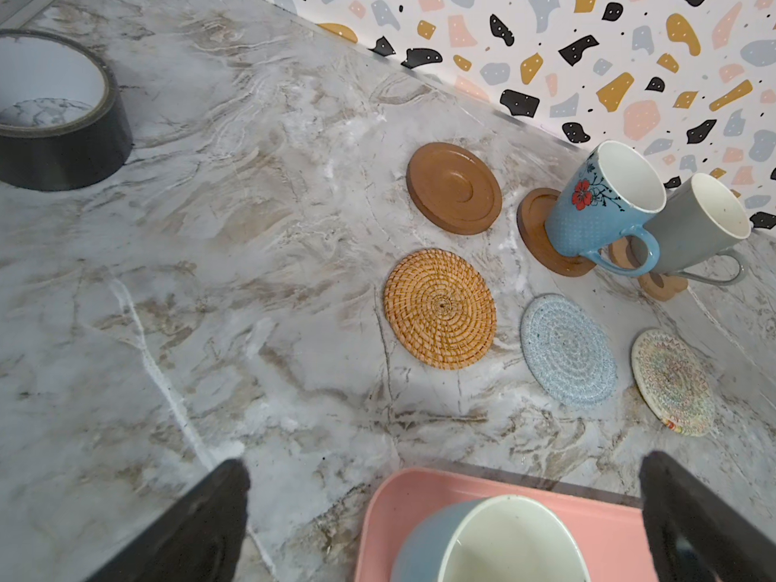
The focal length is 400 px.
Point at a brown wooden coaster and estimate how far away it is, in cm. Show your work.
Pixel: (454, 189)
Opposite edges: (413, 154), (493, 221)
Size in pixels = √((493 − 413)² + (221 − 154)²) = 104 px
Physical size ≈ 10.7 cm
Depth = focal length × physical size / size in pixels = 400 × 10.7 / 104 = 41.2 cm
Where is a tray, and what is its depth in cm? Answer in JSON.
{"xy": [604, 525], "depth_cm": 32.0}
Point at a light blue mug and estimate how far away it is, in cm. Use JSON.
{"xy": [612, 197], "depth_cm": 35.9}
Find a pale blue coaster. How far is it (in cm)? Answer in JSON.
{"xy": [565, 345], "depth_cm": 38.7}
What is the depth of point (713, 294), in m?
0.54
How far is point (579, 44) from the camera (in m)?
0.50
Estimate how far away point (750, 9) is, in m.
0.46
